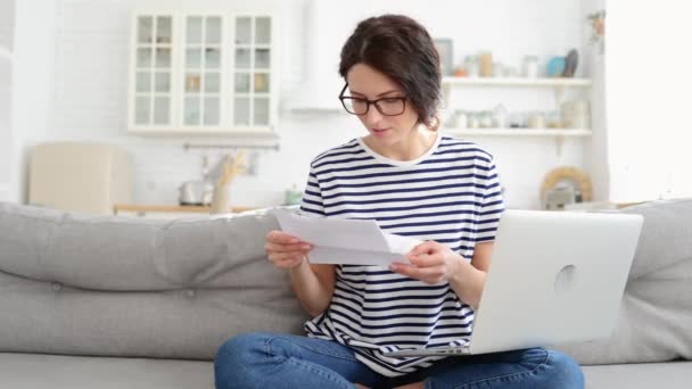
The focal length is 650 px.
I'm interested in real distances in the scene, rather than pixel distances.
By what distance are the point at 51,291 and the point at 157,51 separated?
12.1 feet

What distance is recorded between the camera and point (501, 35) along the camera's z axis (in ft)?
16.8

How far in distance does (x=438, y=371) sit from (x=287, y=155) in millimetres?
3973

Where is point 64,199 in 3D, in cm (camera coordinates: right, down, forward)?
(-197, 4, 455)

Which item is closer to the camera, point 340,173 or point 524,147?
point 340,173

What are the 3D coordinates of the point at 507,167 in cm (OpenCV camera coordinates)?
(125, -21, 505)

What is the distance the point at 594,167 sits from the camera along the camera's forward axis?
4.83 m

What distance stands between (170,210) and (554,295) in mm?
3754

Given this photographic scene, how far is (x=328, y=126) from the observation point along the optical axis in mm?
5125

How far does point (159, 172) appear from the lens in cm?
512

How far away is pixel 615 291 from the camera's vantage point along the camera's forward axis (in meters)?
1.24

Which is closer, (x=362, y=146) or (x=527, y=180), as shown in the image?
(x=362, y=146)

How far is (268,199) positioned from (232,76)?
0.98m

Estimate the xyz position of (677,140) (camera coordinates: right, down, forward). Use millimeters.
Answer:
(2014, -328, 3955)

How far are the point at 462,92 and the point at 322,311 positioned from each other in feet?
12.7

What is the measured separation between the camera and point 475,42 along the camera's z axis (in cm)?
512

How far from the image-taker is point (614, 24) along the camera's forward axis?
14.7 ft

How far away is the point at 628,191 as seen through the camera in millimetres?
4352

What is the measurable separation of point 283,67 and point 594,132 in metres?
2.41

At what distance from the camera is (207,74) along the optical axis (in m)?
4.95

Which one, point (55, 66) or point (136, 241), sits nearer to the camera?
point (136, 241)
